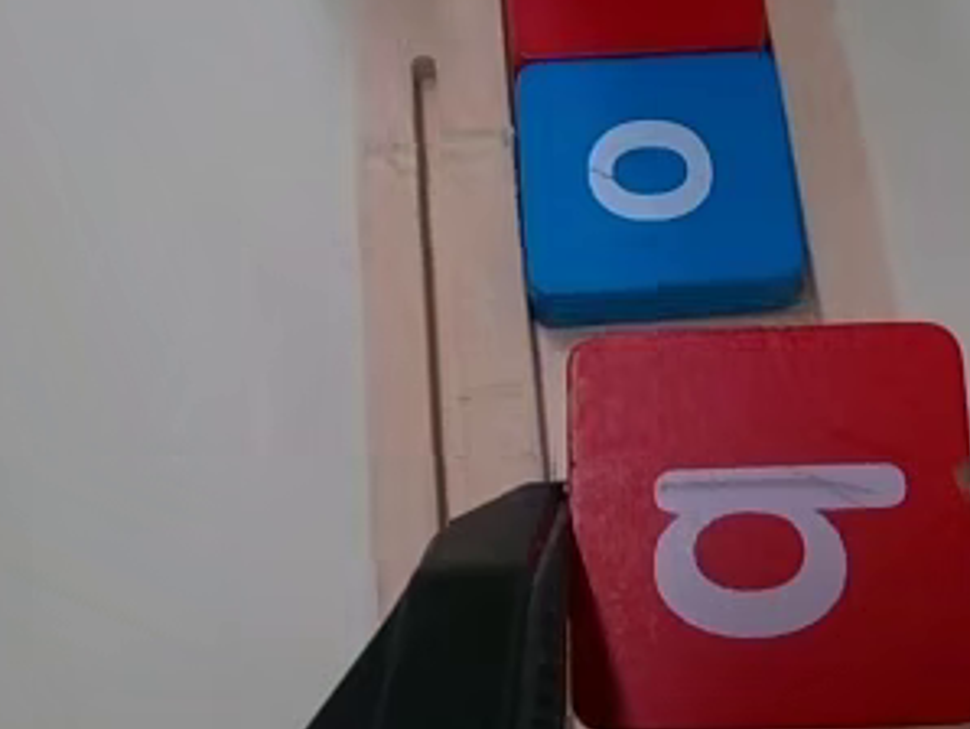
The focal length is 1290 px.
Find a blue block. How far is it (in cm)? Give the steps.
Location: (662, 206)
Opposite edges: (522, 196), (795, 178)
Size in pixels = sqrt((795 - 522)^2 + (196 - 178)^2) = 274 px
Real size ≈ 2.8 cm
Depth = focal length * real size / size in pixels = 1290 * 2.8 / 274 = 13.2 cm
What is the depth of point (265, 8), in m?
0.16
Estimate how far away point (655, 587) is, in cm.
9.3
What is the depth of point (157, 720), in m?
0.13
